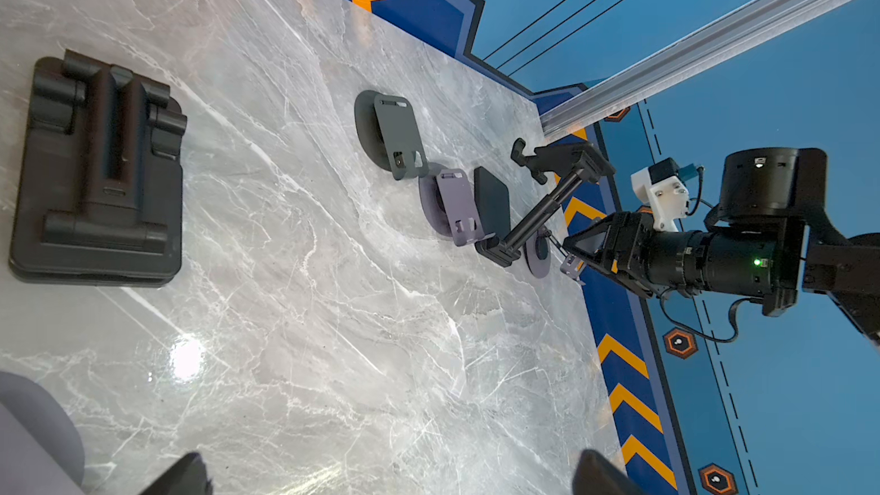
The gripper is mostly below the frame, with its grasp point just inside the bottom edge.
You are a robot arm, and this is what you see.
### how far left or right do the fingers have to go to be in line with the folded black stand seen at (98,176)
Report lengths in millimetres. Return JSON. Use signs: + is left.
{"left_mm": 143}

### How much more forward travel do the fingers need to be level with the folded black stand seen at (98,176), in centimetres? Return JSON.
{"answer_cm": 11.8}

